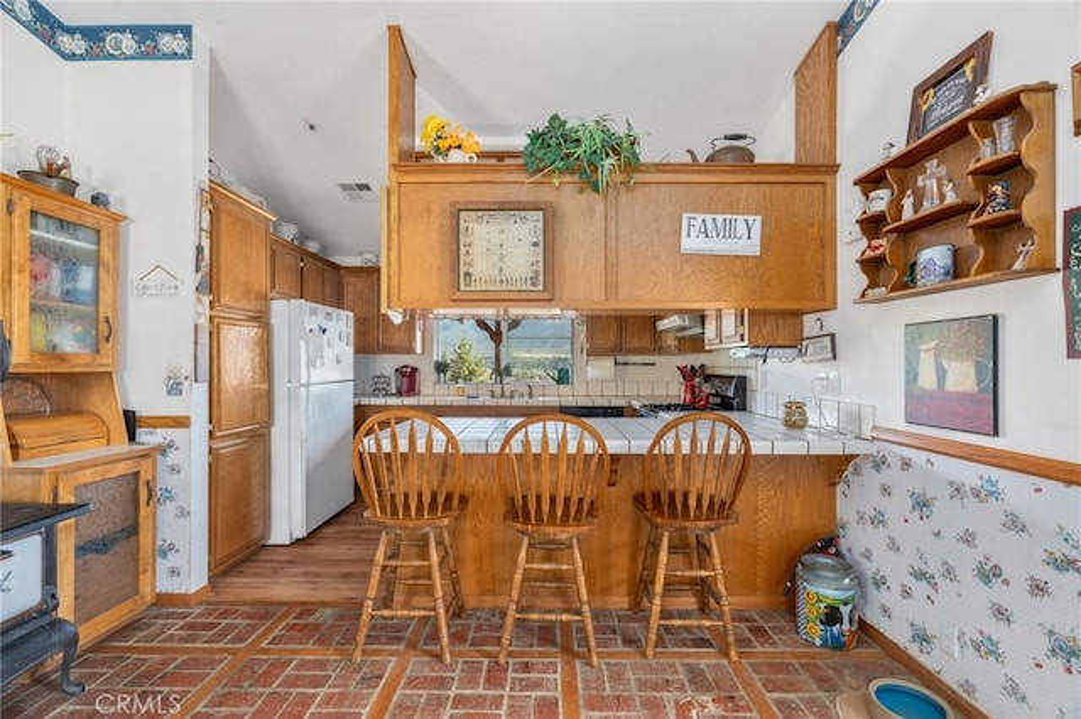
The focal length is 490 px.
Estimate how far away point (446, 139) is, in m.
2.430
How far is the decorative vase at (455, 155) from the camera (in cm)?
242.0
